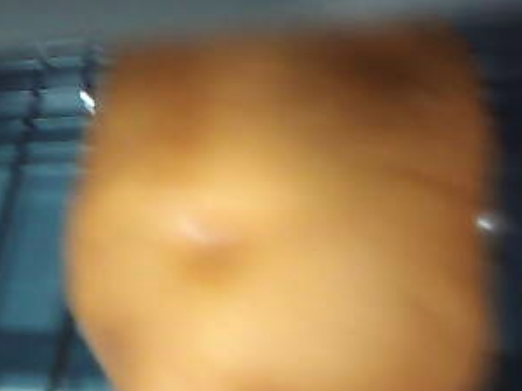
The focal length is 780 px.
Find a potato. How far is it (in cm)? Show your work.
Location: (278, 248)
Endpoints: (67, 282), (483, 256)
Size in the image = √((483 - 67)² + (282 - 256)²) = 417 px
Physical size ≈ 5.5 cm
Depth = focal length × physical size / size in the image = 780 × 5.5 / 417 = 10.3 cm
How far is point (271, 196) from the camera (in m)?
0.10
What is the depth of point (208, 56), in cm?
10.2
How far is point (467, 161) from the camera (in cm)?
9.9
